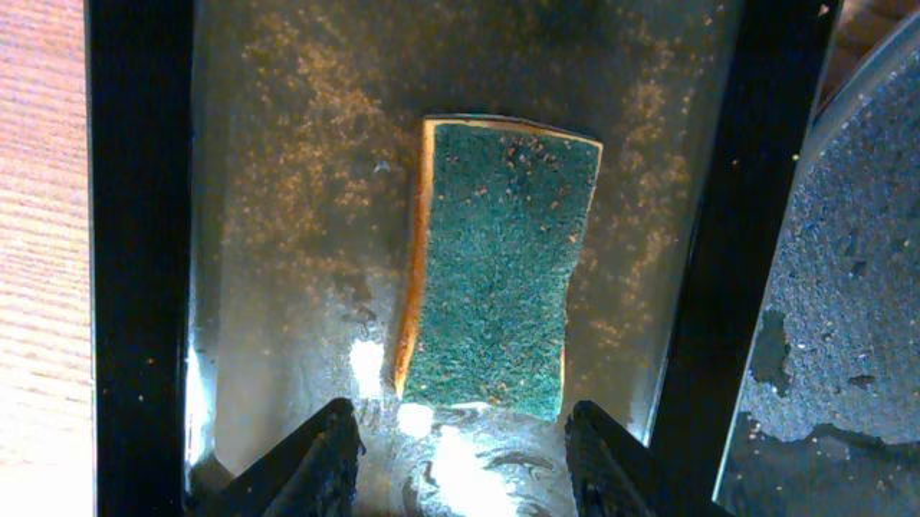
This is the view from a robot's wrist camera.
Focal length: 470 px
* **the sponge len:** 8.5 centimeters
